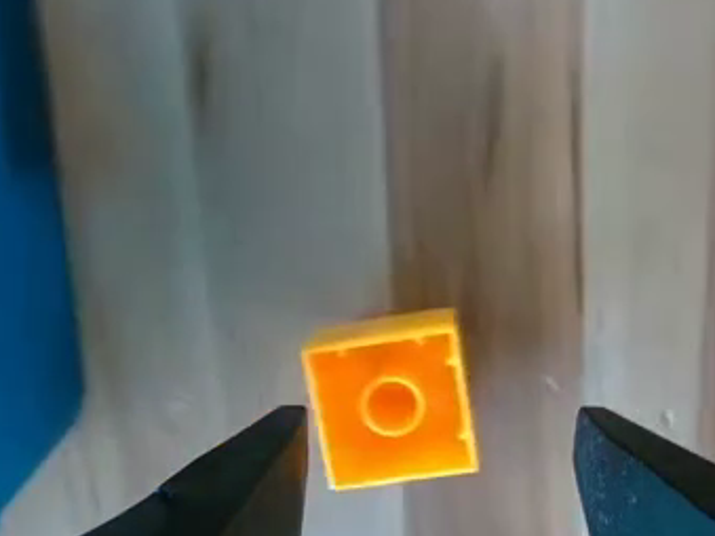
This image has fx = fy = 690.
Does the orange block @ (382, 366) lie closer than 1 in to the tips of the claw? No
